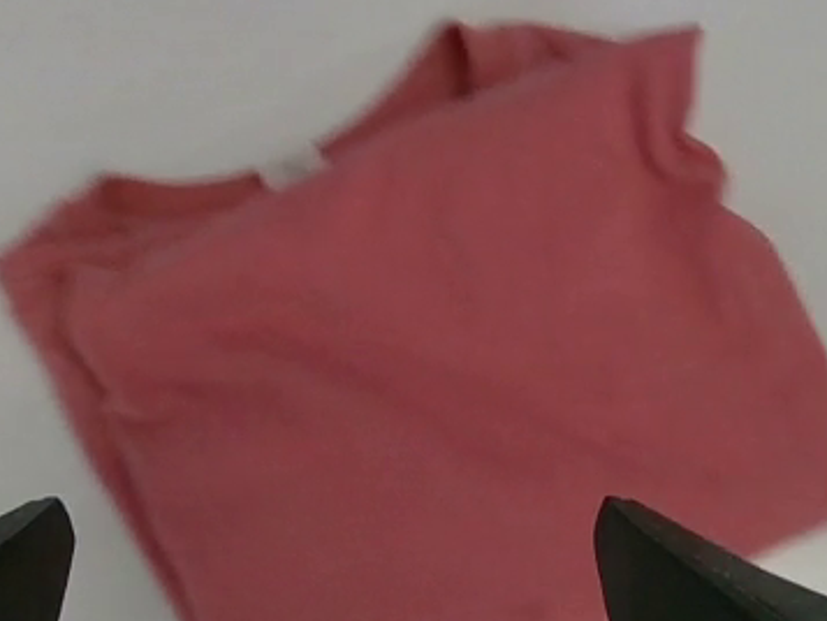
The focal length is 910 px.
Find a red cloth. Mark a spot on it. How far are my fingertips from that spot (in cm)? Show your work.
Where the fingertips would meet: pixel (327, 520), depth ≈ 14.9 cm
Red cloth: pixel (362, 390), depth ≈ 34.9 cm
Forward = object depth - fingertip depth = 34.9 - 14.9 = 20.0 cm
Right of the fingertips ≈ 1.1 cm
Down from the fingertips ≈ -2.7 cm
Straight-line distance = √(forward² + right² + down²) = √(20.0² + 1.1² + (-2.7)²) = 20.2 cm
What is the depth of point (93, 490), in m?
0.362
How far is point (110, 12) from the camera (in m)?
0.391
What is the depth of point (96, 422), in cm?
35.6
